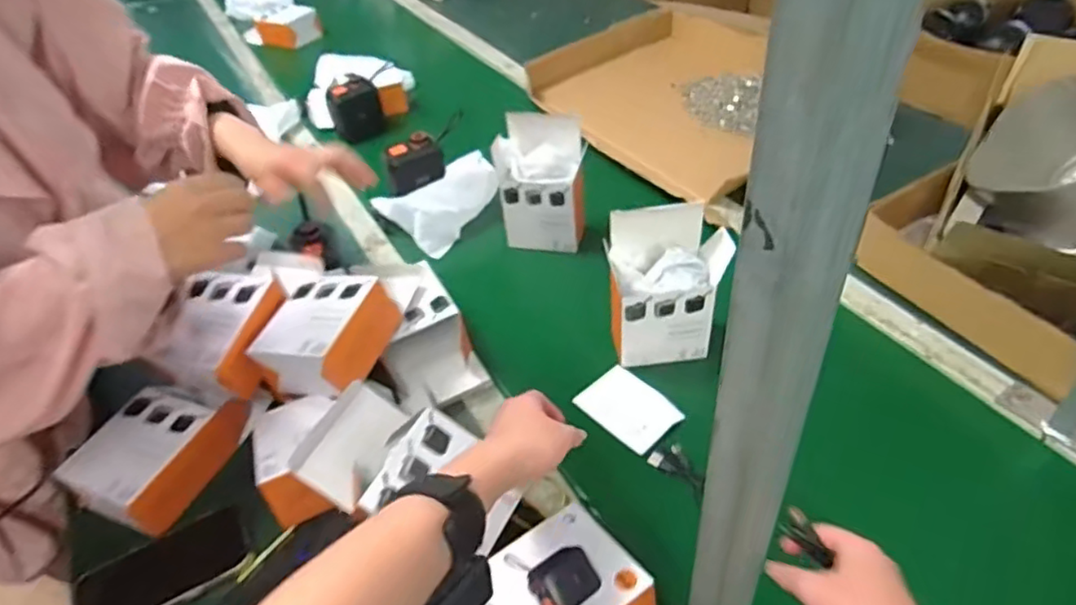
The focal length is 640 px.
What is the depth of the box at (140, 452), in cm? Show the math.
Edges: (241, 400), (126, 526)
Physical size: about 17.3 cm
Size in the image = sqrt((241 - 126)^2 + (526 - 400)^2) = 171 px
Distance from the camera = focal length * physical size / size in the image = 640 * 17.3 / 171 = 64.7 cm
